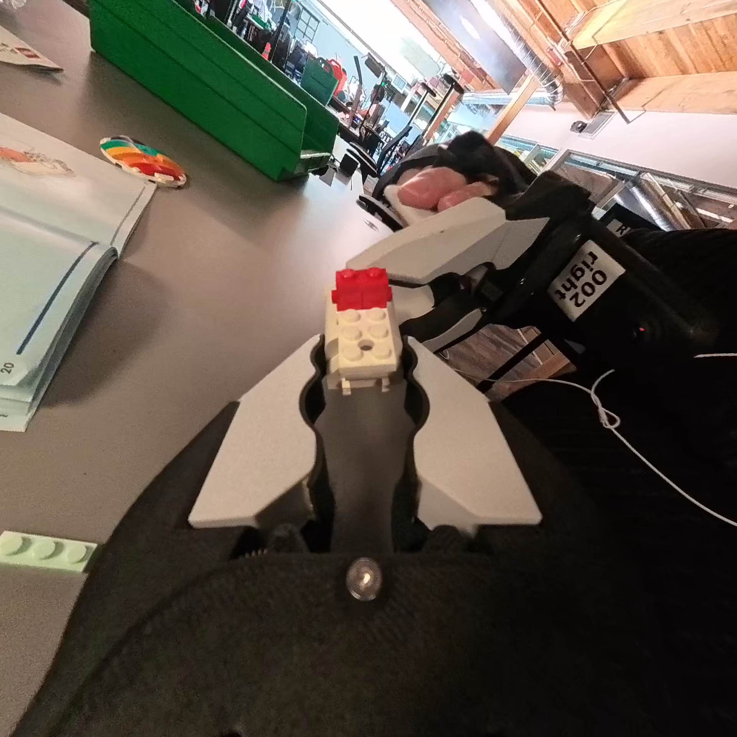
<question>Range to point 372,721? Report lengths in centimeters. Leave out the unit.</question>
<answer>3.8</answer>
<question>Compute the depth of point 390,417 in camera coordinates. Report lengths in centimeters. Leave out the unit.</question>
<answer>24.3</answer>
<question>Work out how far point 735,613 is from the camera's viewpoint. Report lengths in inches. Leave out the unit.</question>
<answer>6.0</answer>
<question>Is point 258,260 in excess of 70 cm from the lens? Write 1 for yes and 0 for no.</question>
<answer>0</answer>
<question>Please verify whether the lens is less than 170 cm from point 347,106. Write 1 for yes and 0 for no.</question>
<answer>0</answer>
